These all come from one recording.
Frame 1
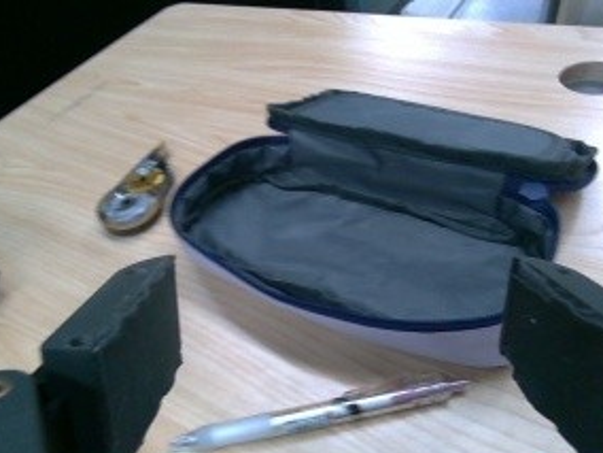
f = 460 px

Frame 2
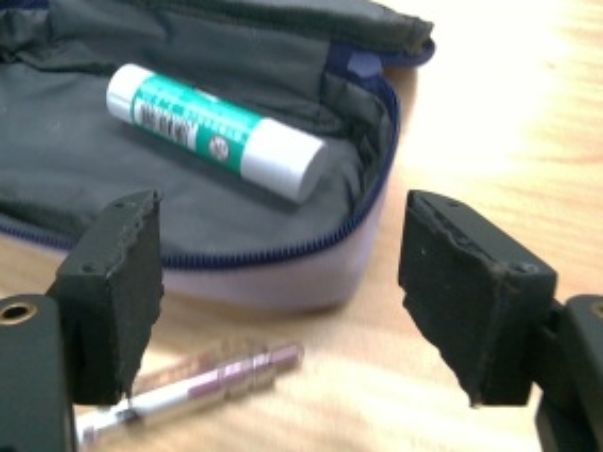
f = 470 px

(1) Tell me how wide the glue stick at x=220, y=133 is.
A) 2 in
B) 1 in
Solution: B
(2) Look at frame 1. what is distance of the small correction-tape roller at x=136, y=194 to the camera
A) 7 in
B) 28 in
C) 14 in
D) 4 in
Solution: C
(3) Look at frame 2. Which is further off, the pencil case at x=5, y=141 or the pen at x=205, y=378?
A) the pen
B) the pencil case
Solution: B
